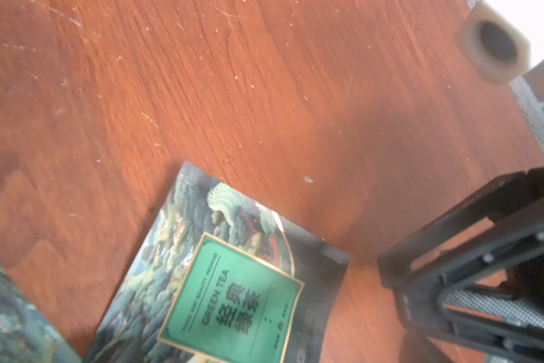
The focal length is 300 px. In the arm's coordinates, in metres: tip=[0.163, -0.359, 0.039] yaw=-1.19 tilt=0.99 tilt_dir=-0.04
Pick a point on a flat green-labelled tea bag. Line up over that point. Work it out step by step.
Flat green-labelled tea bag: at (231, 305)
Where the gripper would land: (233, 339)
Gap right in the picture ≈ -0.002 m
Gap up in the picture ≈ 0.013 m
Picture right, in the arm's axes = (cos(yaw), sin(yaw)) = (cos(-1.19), sin(-1.19)) = (0.372, -0.928)
Picture up, in the arm's axes = (-sin(yaw), cos(yaw)) = (0.928, 0.372)
Move = gap right · picture right + gap up · picture up = -0.002 · (0.372, -0.928) + 0.013 · (0.928, 0.372) = (0.011, 0.007) m
New position = tip + move = (0.163, -0.359) + (0.011, 0.007) = (0.174, -0.352) m
Distance to move = √(0.011² + 0.007²) = 0.013 m
Lined up already (within 0.02 m)? 0.013 < 0.02, so yes
